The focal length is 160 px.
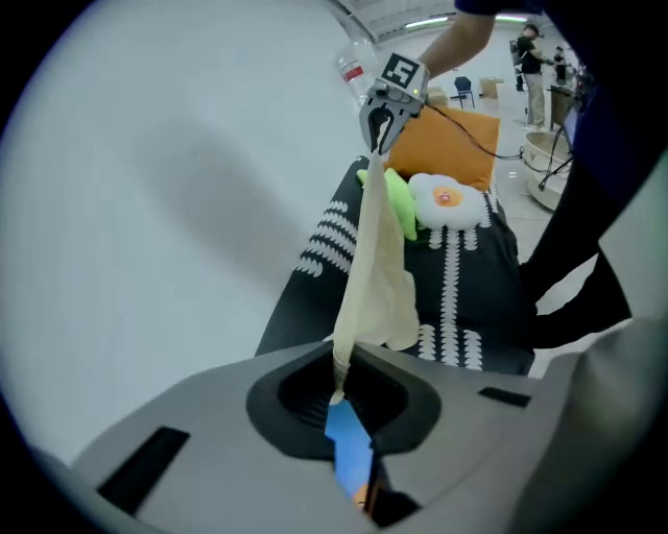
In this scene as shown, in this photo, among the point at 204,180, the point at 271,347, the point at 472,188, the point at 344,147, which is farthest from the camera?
the point at 344,147

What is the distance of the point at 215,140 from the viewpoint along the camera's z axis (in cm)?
24.7

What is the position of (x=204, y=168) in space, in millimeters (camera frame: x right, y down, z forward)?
(-277, -207, 241)

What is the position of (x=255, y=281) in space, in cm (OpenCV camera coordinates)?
(-19.3, 3.4, 35.1)

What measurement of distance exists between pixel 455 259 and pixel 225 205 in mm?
686

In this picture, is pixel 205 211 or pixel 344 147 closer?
pixel 205 211

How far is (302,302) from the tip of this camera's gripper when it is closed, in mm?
304

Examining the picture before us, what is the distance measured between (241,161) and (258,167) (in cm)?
4.7

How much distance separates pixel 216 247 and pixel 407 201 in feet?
2.156

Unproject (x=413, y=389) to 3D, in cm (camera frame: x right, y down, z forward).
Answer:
(3.3, 5.3, 5.3)

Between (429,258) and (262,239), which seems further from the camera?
(429,258)

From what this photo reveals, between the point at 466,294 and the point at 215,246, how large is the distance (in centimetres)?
67.6

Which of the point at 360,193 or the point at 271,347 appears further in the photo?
the point at 360,193

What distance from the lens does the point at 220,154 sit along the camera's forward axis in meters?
0.264

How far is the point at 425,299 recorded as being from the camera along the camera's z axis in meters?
0.466

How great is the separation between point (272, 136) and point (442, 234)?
2.235 feet

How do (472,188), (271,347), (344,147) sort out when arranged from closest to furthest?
(271,347)
(472,188)
(344,147)

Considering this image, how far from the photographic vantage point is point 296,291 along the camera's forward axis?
0.400m

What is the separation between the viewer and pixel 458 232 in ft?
1.687

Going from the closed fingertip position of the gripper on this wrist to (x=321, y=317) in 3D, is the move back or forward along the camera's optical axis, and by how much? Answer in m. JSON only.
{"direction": "forward", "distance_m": 0.313}

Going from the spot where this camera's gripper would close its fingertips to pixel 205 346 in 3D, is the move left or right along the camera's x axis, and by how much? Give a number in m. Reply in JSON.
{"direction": "left", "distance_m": 0.275}

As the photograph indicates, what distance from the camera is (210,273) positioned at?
27.0 centimetres

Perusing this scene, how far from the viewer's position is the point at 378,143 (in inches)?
11.39

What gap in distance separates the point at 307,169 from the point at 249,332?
522 mm

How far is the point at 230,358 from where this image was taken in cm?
28.4

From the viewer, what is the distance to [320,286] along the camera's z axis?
1.430 feet

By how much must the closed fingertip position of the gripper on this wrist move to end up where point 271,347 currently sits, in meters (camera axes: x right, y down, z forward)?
(-0.159, 0.138, 0.223)
